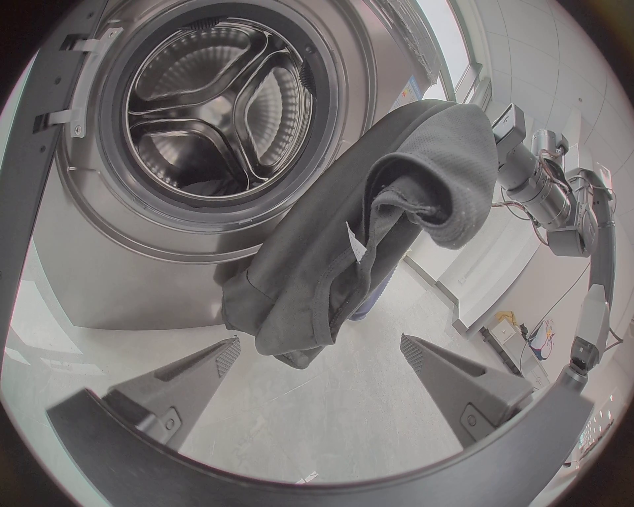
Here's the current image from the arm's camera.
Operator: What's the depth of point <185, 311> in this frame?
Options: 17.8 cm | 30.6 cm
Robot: 30.6 cm
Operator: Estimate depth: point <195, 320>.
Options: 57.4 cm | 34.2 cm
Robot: 34.2 cm
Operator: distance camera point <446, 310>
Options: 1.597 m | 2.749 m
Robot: 1.597 m
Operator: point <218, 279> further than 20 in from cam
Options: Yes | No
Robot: No
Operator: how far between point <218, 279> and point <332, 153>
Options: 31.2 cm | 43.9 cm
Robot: 31.2 cm
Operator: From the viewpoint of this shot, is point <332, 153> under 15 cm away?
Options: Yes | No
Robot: No
